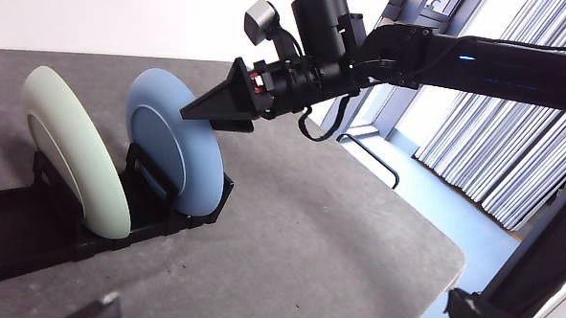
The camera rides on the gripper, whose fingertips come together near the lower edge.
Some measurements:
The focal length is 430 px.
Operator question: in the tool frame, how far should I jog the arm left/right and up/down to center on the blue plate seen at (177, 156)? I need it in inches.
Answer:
Left: 5.0 in, down: 2.4 in
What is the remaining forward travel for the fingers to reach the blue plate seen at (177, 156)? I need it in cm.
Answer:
39.3 cm
